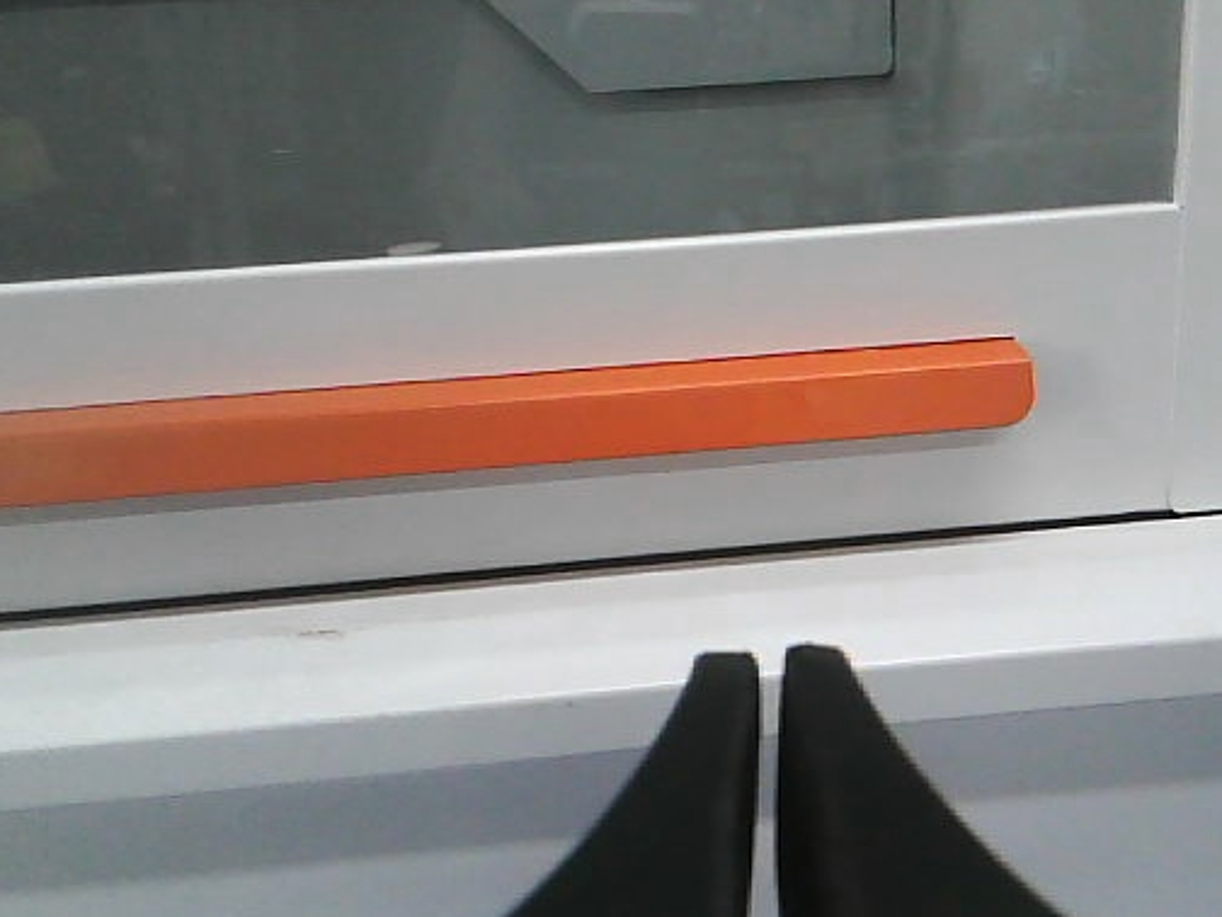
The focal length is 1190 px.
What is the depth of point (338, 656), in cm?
35.1
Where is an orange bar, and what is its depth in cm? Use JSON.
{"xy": [515, 418], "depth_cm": 35.4}
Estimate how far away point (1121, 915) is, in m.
0.38
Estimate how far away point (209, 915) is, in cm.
36.1
